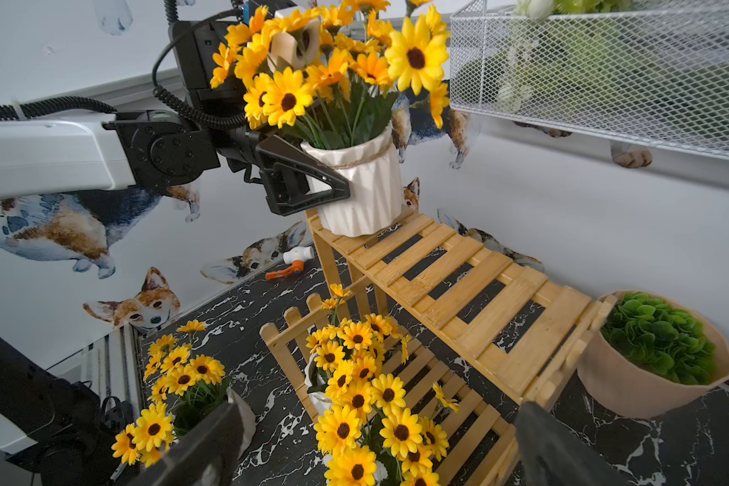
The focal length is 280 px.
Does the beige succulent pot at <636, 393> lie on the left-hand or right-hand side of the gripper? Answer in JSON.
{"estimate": "right"}
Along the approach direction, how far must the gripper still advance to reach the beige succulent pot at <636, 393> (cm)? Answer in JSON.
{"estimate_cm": 18.2}
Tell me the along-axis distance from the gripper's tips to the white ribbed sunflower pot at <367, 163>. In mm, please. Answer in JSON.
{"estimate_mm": 185}
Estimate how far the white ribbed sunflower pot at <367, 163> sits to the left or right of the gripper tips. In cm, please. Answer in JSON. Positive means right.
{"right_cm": -1.3}
